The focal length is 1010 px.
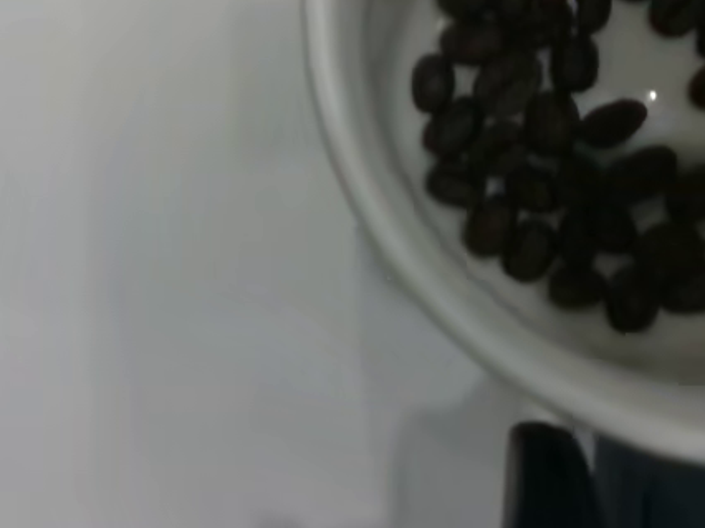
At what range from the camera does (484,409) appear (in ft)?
0.609

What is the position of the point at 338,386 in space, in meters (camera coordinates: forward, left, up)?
(0.190, 0.003, -0.023)

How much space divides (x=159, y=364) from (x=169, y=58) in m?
0.060

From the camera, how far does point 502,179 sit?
18.4cm

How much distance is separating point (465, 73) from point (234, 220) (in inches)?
2.02

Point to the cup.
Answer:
[493, 285]

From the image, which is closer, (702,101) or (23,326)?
(702,101)

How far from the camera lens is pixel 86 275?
0.202 m

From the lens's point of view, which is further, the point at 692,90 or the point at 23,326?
the point at 23,326

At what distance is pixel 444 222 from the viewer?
184 millimetres

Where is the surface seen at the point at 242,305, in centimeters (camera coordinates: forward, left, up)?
(19.3, 2.1, -0.8)

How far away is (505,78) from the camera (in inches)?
7.18

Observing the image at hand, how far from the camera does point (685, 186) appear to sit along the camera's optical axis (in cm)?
17.9

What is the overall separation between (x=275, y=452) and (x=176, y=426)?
2.0 cm

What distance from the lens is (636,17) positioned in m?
0.182

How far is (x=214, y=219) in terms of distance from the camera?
7.61 inches

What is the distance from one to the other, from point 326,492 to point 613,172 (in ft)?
0.260
